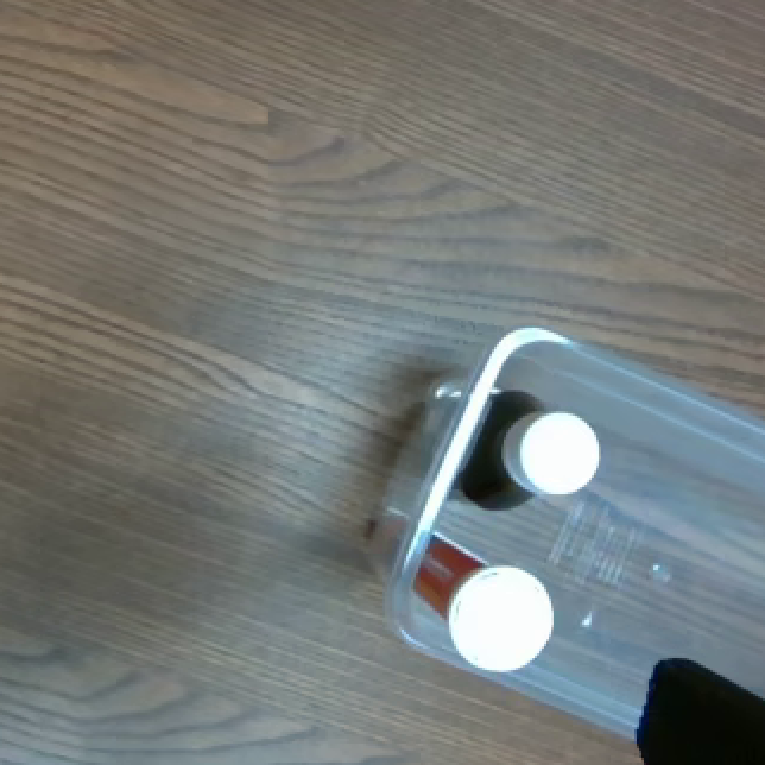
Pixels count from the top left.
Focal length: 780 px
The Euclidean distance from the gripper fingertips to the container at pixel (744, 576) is 40.1 cm.
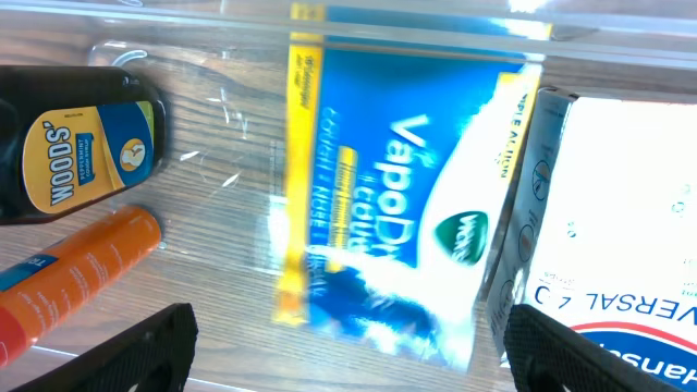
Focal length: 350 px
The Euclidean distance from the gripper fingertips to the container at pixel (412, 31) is 11.4 cm.
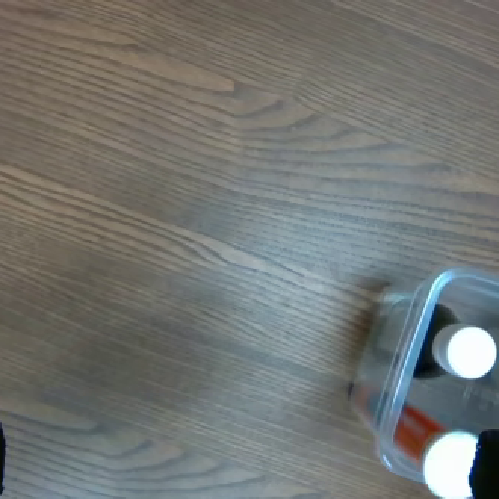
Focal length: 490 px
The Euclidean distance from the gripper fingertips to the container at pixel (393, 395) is 22.4 cm.
